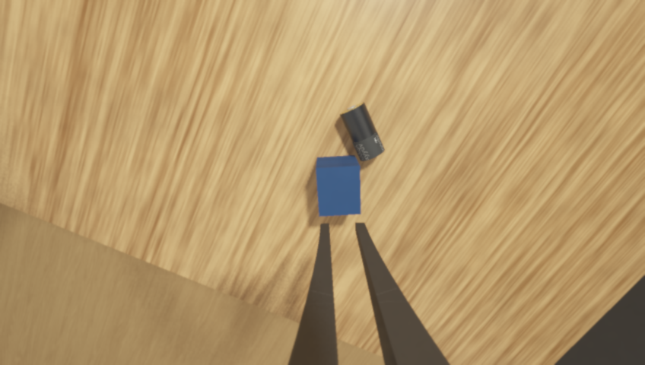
> how much up/down does the arm need to go, in the gripper's own frame, to face the surface at (100, 42) straight on
Reply in plain English.
The up/down offset of the surface at (100, 42) from the tool axis, in the tool frame, is 117 mm up.
> left/right + up/down from the gripper's centerline to the battery @ (362, 131)
Reply in plain English.
To aim the arm at the battery @ (362, 131), jog it 26 mm to the right and 39 mm up.
> Determine how far the end effector tips are from the block @ (338, 185). Reply in plain English.
The block @ (338, 185) sits 93 mm from the gripper's fingertips.
> how far should the hand go to the side and up or down to be in front of the surface at (601, 230)
Reply in plain English.
The alignment correction needed for the surface at (601, 230) in the end effector's frame is 304 mm to the right and 76 mm down.
